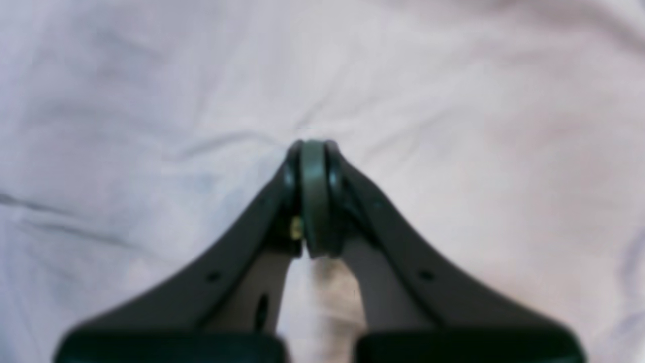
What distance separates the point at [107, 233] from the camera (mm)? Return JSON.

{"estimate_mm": 138}

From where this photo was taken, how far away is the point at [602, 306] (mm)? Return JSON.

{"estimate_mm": 120}

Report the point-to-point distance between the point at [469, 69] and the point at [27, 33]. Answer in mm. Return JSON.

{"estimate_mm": 201}

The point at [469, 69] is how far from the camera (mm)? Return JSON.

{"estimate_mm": 118}

